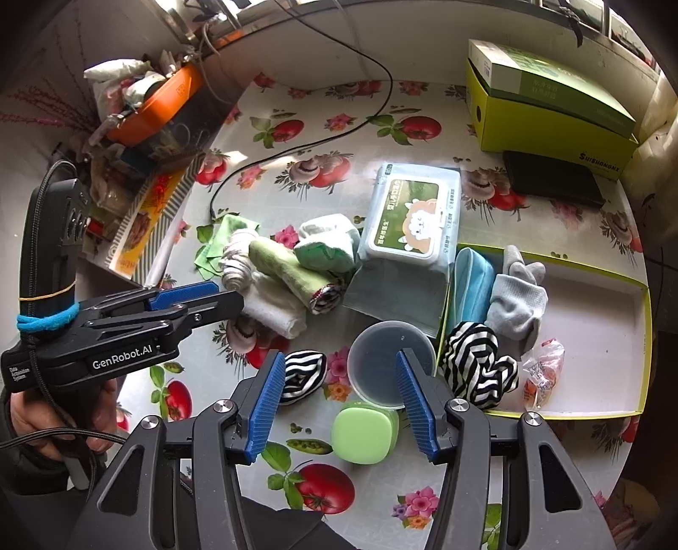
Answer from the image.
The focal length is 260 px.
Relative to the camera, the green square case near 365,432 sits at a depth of 7in.
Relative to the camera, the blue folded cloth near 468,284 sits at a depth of 8in.
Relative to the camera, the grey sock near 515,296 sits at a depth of 7in.
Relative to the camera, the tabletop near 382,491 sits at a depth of 8in.
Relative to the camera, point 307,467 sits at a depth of 9in.
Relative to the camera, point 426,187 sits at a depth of 9in.
